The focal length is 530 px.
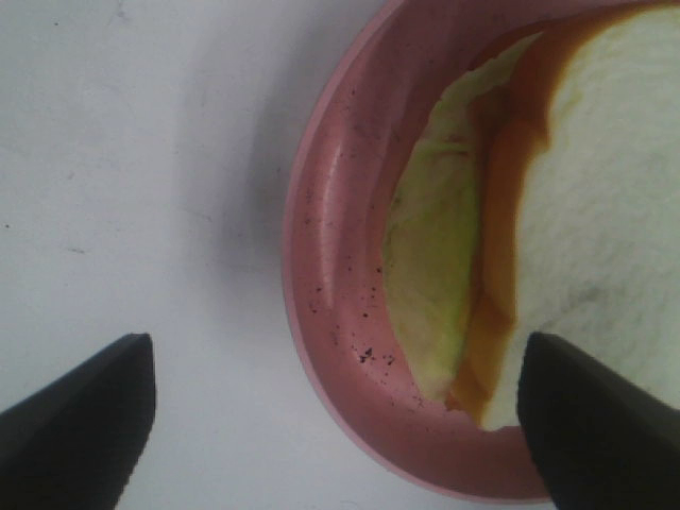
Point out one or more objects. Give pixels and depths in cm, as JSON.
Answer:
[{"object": "sandwich", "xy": [606, 213], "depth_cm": 16.2}, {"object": "pink plate", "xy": [324, 276], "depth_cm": 19.7}, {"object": "bare table", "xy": [129, 159], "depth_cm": 18.3}]

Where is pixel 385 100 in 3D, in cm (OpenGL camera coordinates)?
(1.6, 4.6, -18.3)

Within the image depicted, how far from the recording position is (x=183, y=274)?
0.197m

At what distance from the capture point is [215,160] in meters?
0.189

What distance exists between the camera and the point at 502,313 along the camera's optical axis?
0.548ft

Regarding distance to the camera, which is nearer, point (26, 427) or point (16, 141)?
point (26, 427)

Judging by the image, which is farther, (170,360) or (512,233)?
(170,360)

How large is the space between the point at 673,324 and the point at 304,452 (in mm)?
149

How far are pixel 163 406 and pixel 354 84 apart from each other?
14.2 cm

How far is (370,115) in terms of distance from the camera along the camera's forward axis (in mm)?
183

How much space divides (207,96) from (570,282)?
0.438ft

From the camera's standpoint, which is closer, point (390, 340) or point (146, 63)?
point (146, 63)

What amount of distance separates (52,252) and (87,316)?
0.086 ft

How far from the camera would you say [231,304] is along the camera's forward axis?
0.204 meters

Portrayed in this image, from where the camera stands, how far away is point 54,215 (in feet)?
0.602

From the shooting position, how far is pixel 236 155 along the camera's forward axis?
0.623 ft

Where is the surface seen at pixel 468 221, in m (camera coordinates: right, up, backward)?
(0.042, 0.004, -0.173)

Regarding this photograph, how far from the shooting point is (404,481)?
0.242m
